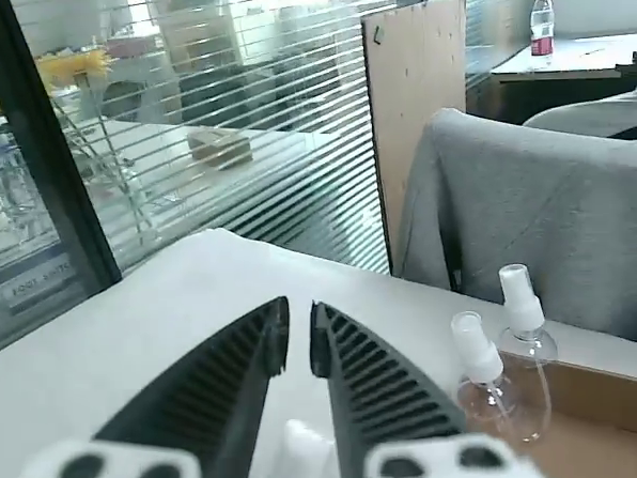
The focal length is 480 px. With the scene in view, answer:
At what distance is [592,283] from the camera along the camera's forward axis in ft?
1.64

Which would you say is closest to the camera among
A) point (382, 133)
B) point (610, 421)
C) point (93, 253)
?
point (610, 421)

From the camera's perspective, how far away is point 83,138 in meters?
0.78

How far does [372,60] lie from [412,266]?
1.703 ft

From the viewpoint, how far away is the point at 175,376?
97 mm

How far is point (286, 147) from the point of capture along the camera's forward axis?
3.670ft

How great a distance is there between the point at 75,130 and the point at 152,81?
0.524ft

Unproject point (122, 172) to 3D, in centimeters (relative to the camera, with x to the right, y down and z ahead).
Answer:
(-34.2, -11.6, 84.4)

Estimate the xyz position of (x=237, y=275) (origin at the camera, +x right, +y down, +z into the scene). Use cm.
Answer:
(-11.2, 5.0, 67.0)

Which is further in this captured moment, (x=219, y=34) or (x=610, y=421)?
(x=219, y=34)

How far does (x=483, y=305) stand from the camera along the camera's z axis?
56.9 cm

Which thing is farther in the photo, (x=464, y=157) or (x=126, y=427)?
(x=464, y=157)

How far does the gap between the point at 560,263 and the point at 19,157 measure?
727mm

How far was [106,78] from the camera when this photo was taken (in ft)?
2.59

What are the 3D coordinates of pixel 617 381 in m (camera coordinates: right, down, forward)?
(0.233, 0.111, 0.377)

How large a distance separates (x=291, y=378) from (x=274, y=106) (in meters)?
0.72

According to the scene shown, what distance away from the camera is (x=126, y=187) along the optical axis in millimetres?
858

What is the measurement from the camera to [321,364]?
121 mm

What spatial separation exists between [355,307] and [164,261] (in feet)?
1.07

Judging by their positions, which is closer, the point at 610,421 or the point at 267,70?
the point at 610,421

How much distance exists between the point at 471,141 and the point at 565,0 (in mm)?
1676

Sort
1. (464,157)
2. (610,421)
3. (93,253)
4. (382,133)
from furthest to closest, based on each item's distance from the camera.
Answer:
1. (382,133)
2. (93,253)
3. (464,157)
4. (610,421)

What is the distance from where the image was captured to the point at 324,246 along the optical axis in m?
1.29
